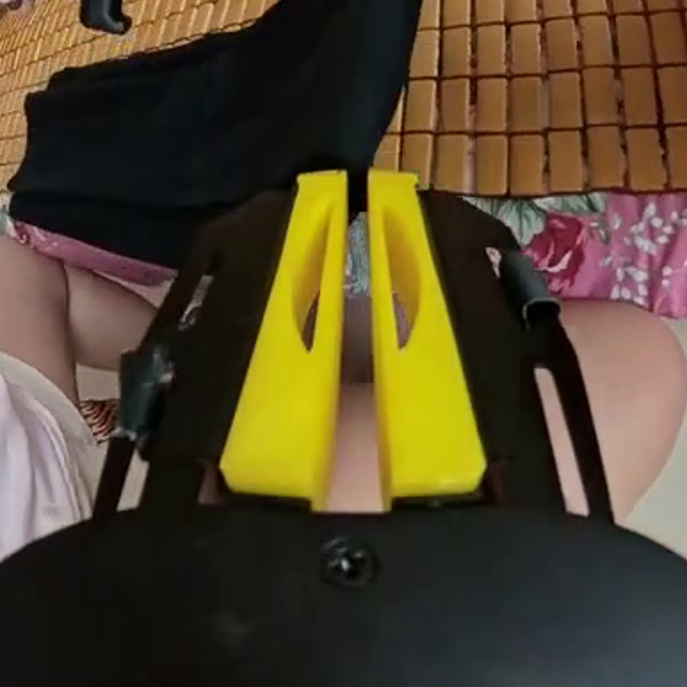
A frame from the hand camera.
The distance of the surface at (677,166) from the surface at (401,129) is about 17.2 centimetres.
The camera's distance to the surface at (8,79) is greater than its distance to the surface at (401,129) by 29.4 centimetres.
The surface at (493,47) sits 27.0 centimetres from the camera.
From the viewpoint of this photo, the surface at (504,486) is 6.6 centimetres away.
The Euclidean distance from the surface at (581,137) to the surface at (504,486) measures 25.5 centimetres.
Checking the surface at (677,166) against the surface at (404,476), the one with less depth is the surface at (404,476).
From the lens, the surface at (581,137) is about 25.1 centimetres away.
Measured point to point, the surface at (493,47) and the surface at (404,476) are 29.8 centimetres apart.
